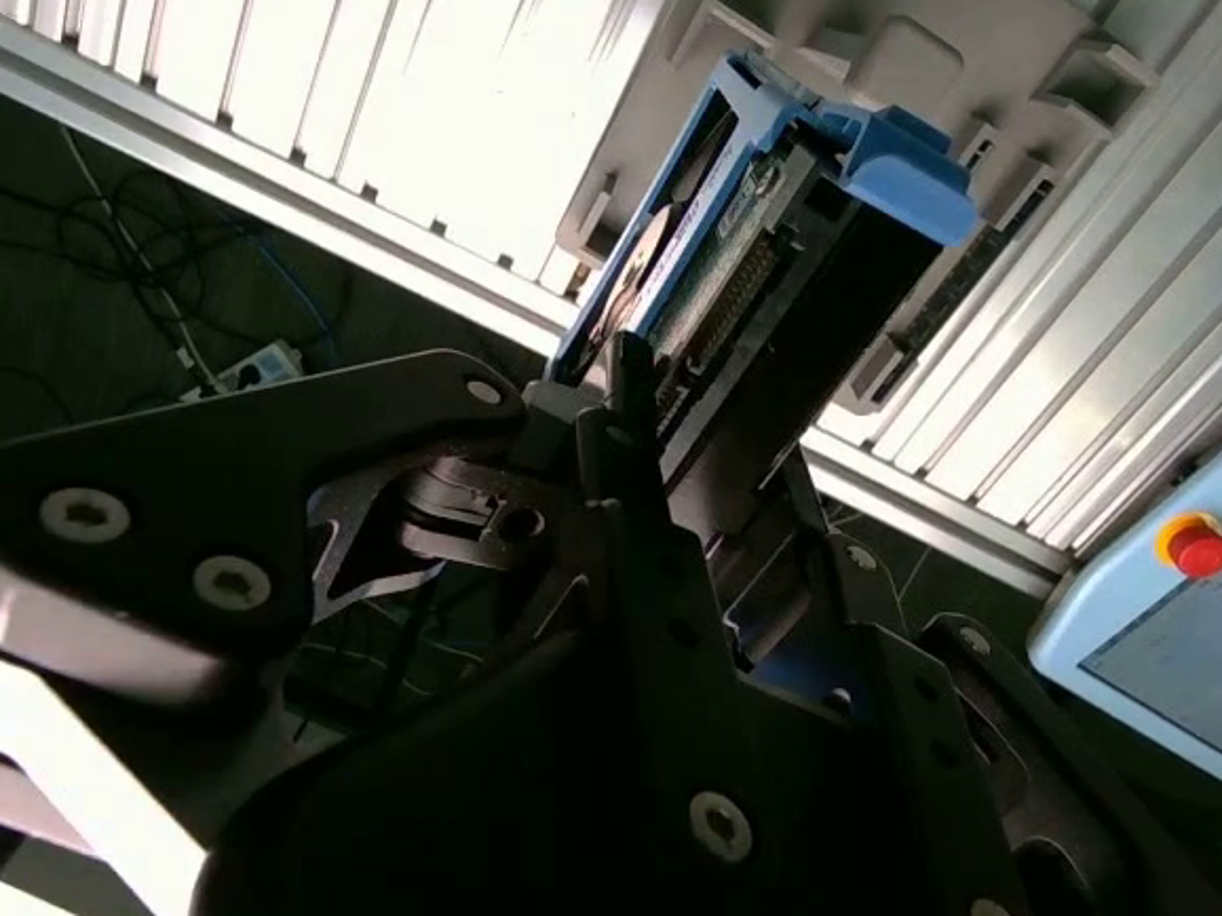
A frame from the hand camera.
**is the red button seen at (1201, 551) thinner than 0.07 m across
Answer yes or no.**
yes

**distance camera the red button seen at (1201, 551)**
18.5 in

